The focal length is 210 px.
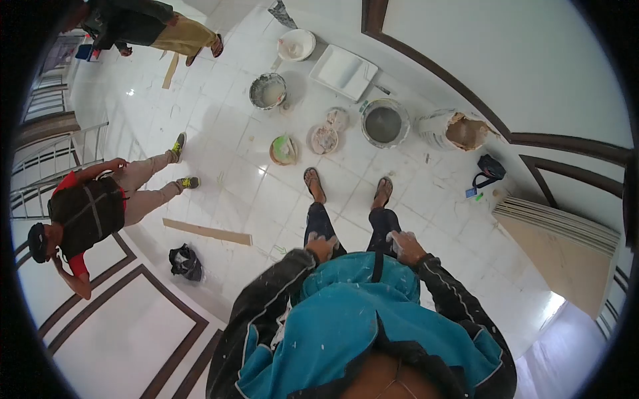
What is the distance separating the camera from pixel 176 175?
145.1 cm

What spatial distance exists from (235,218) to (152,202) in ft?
2.268

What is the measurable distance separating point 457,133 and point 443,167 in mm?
530

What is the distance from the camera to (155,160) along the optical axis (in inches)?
42.14

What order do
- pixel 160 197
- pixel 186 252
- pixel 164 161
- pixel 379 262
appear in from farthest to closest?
pixel 186 252 > pixel 164 161 > pixel 160 197 > pixel 379 262

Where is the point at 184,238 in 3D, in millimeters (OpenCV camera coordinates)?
(-1357, 362, 1594)

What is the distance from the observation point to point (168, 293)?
1.274m

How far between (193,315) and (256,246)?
881 millimetres

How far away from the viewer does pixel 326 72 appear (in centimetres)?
112.0

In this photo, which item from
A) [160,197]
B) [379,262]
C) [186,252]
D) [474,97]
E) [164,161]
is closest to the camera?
[379,262]

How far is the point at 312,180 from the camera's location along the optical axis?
4.366ft

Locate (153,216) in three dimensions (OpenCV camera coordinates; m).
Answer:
(-1.796, 0.159, 1.568)

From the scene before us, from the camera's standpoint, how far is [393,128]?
3.871ft

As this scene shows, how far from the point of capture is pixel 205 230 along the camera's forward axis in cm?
157.8

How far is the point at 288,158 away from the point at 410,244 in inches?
39.48

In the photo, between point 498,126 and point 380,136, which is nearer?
point 498,126

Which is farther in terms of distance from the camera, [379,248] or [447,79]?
[447,79]

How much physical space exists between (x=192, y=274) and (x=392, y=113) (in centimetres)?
218.0

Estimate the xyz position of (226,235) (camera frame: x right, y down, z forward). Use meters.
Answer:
(-0.824, 0.290, 1.546)

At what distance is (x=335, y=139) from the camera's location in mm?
1261

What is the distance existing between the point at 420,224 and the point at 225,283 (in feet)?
5.793

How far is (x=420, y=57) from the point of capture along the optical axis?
68.9 cm

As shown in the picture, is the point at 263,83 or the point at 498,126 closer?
the point at 498,126
